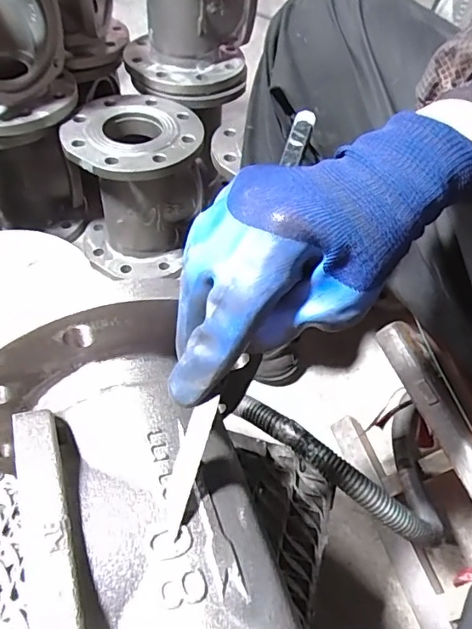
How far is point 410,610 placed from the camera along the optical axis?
53.8 centimetres

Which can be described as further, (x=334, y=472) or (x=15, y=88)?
(x=15, y=88)

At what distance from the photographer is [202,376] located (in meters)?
0.235

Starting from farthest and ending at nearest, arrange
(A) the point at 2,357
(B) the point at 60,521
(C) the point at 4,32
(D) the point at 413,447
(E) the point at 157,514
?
(C) the point at 4,32 > (D) the point at 413,447 > (A) the point at 2,357 > (E) the point at 157,514 > (B) the point at 60,521

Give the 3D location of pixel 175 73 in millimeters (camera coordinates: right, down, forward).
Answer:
(-95, -380, 769)

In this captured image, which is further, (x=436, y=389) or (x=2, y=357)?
(x=436, y=389)

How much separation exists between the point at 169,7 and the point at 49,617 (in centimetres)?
78.4

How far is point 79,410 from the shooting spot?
26.4 cm

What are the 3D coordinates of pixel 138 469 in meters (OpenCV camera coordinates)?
(-0.047, 0.074, 0.240)

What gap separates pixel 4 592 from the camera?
0.343m

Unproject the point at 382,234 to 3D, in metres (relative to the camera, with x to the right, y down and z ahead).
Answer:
(0.066, -0.037, 0.225)

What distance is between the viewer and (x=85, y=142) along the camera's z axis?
65.6 cm

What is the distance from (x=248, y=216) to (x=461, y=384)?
1.024 ft

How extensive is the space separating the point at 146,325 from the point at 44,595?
0.131 m

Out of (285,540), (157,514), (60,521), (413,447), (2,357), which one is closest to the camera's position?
(60,521)

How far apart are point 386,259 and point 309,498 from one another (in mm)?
238

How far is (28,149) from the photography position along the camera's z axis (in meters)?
0.691

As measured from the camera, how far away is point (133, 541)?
21.8 centimetres

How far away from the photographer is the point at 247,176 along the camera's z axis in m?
0.251

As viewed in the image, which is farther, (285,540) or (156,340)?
(285,540)

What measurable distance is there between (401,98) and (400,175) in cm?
20.0

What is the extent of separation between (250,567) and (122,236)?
2.041 ft

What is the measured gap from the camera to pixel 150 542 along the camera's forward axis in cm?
21.9
